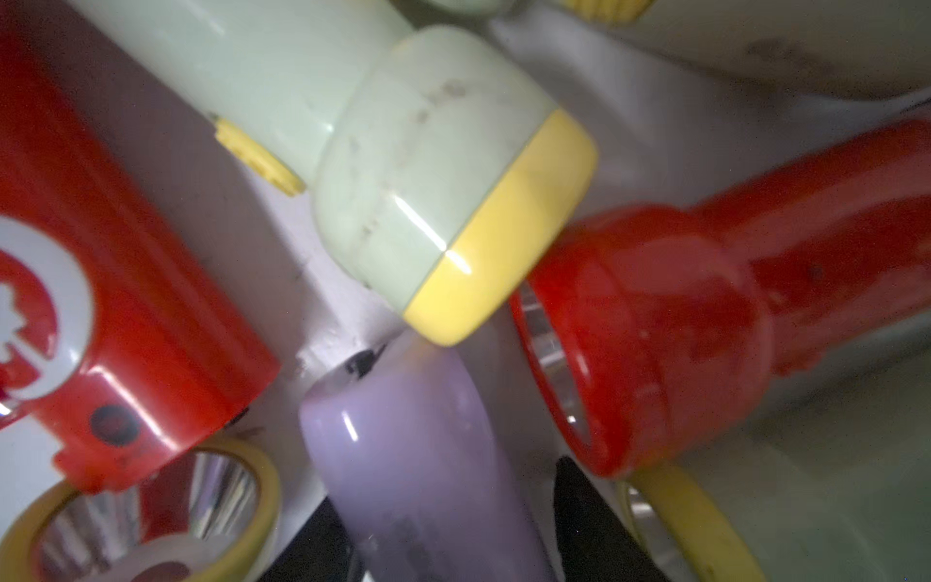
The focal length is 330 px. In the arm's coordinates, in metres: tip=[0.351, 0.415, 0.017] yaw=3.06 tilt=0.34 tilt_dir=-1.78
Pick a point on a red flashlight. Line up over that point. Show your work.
Red flashlight: at (667, 306)
Going straight down, the gripper lands at: (464, 467)
Error right in the picture ≈ 0.029 m
Error up in the picture ≈ 0.053 m
Picture right, in the arm's axes = (cos(yaw), sin(yaw)) = (cos(3.06), sin(3.06)) = (-0.997, 0.082)
Picture up, in the arm's axes = (-sin(yaw), cos(yaw)) = (-0.082, -0.997)
Move = error right * picture right + error up * picture up = 0.029 * (-0.997, 0.082) + 0.053 * (-0.082, -0.997) = (-0.033, -0.050) m
Target = tip + move = (0.351, 0.415) + (-0.033, -0.050) = (0.318, 0.365) m
Length of the move = sqrt((-0.033)^2 + (-0.050)^2) = 0.060 m
Lined up to begin with (within 0.02 m)? 0.060 >= 0.02, so no
